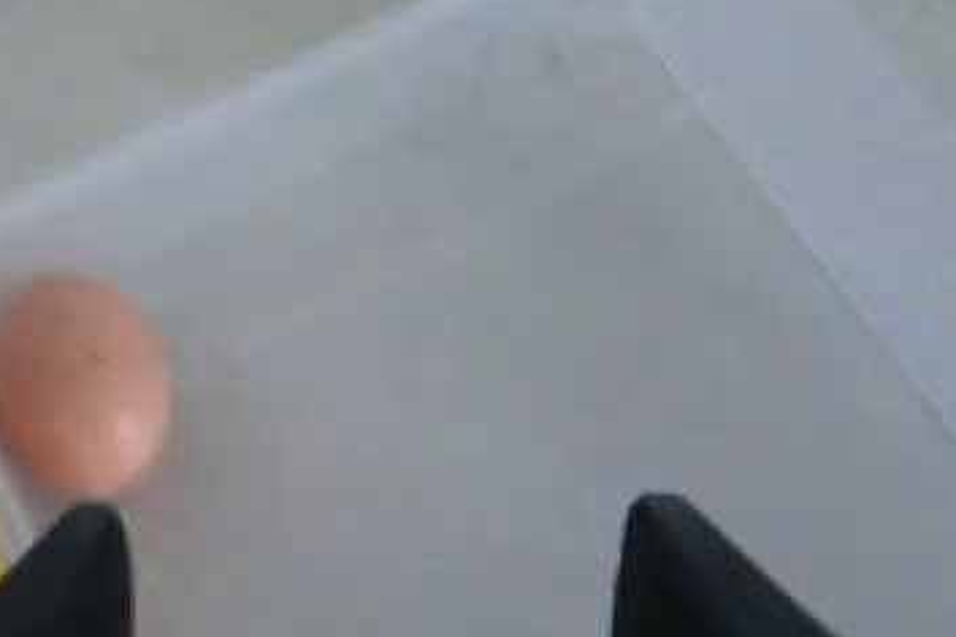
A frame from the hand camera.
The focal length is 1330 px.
The left-right offset of the lone egg at x=79, y=380 with respect to the end effector is 6.5 cm to the left.
